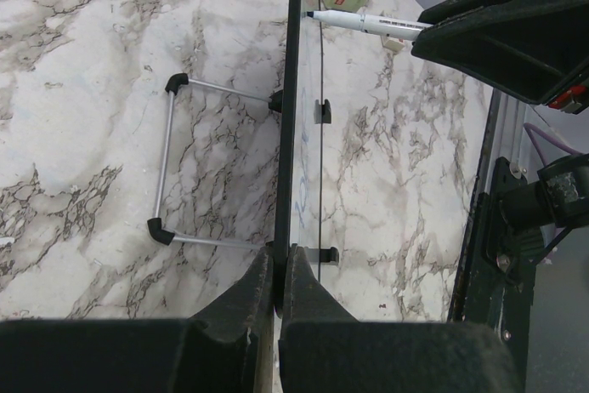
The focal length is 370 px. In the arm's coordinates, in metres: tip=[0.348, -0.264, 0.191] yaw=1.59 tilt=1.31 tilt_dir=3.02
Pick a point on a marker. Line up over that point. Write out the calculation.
Marker: pixel (373, 25)
Spot straight below the gripper: (187, 309)
Offset right in the image ≈ 0.048 m
Offset up in the image ≈ 0.139 m
Image right, in the arm's axes = (cos(yaw), sin(yaw)) = (cos(1.59), sin(1.59)) = (-0.019, 1.000)
Image up, in the arm's axes = (-sin(yaw), cos(yaw)) = (-1.000, -0.019)
Move = offset right × image right + offset up × image up = 0.048 × (-0.019, 1.000) + 0.139 × (-1.000, -0.019) = (-0.140, 0.045) m
Target = tip + move = (0.348, -0.264) + (-0.140, 0.045) = (0.208, -0.219) m
Distance to move = √((-0.140)² + 0.045²) = 0.147 m
Already lined up (within 0.02 m)? 0.147 ≥ 0.02, so no
